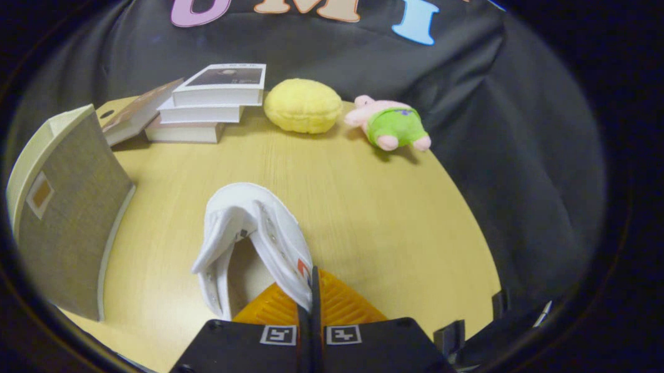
1. With the spot at pixel 182,191 as zero, what's the depth of the wooden table located at 388,210? I need it in inches. Use a full sentence.
Along the viewing axis, the wooden table located at 388,210 lies beyond the spot at pixel 182,191 by 3.3 inches.
2. From this vantage point, how far off is the yellow plush located at 302,105? I need it in inches. Use a full sentence.
Looking through the camera, the yellow plush located at 302,105 is about 13.6 inches away.
3. Depth-wise, the spot at pixel 440,117 or the spot at pixel 433,204: which comes first? Use a full sentence.
For the spot at pixel 440,117 versus the spot at pixel 433,204, closer to the camera is the spot at pixel 433,204.
4. Distance of the spot at pixel 198,85 from the lens? I need it in inches. Use a full sentence.
The spot at pixel 198,85 lies at roughly 10.3 inches from the camera.
5. Estimate the distance from the camera to the spot at pixel 270,130. I need it in inches. Use a full sentence.
The camera is separated from the spot at pixel 270,130 by 15.6 inches.
6. Compare the spot at pixel 298,166 with the spot at pixel 350,130: which one is closer to the camera? Use a full sentence.
Looking at the spot at pixel 298,166 and the spot at pixel 350,130, what sits nearer the lens is the spot at pixel 298,166.
